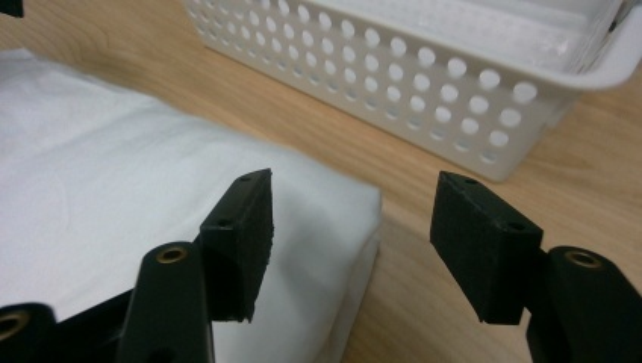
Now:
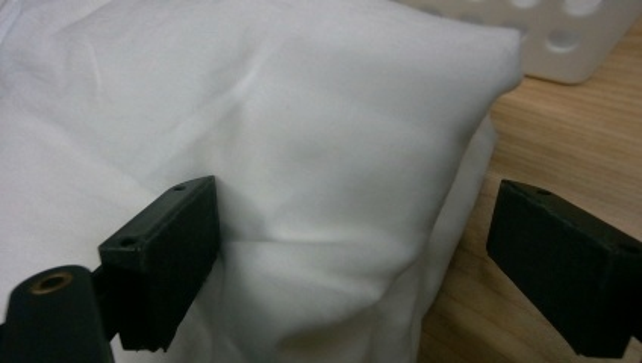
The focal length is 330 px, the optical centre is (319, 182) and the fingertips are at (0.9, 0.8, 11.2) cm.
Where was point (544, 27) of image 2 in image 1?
[480, 148]
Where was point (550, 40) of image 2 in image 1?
[483, 154]
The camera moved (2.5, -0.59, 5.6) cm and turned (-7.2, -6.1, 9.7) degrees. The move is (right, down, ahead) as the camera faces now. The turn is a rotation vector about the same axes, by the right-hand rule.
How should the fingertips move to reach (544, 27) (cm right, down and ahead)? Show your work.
Match in image 1: (480, 148)
Lens distortion: small
Without the rotation = (480, 148) rotated by (7.2, 6.1, -9.7) degrees = (519, 70)
Shift in y = 70 − 27 = 43 px
Pixels from centre = 70 − 182 = -112 px
Depth = (focal length × move down − pixels from centre × move ahead) / shift = (330 × (-0.59) − (-112) × 5.6) / 43 = (-194.7 − (-627.2)) / 43 = 432.5 / 43 = 10.1 cm
Right of the camera = (x − centre x) × depth / focal length = (544 − 319) × 10.1 / 330 = 6.9 cm
Down from the camera = (y − centre y) × depth / focal length = (27 − 182) × 10.1 / 330 = -4.7 cm
Offset = (right, down, depth) − fingertips = (6.9, -4.7, 10.1) − (0.9, 0.8, 11.2) = (6.0, -5.5, -1.1) cm
Between the fingers? no
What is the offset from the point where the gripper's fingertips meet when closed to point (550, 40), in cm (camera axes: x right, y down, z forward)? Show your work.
Match in image 1: (483, 154)
Lens distortion: small
Without the rotation = (483, 154) rotated by (7.2, 6.1, -9.7) degrees = (523, 76)
Shift in y = 76 − 40 = 36 px
Pixels from centre = 76 − 182 = -106 px
Depth = (focal length × move down − pixels from centre × move ahead) / shift = (330 × (-0.59) − (-106) × 5.6) / 36 = (-194.7 − (-593.6)) / 36 = 398.9 / 36 = 11.1 cm
Right of the camera ≈ 7.9 cm
Down from the camera ≈ -4.9 cm
Offset = (right, down, depth) − fingertips = (7.9, -4.9, 11.1) − (0.9, 0.8, 11.2) = (7.0, -5.7, -0.1) cm
Between the fingers? no
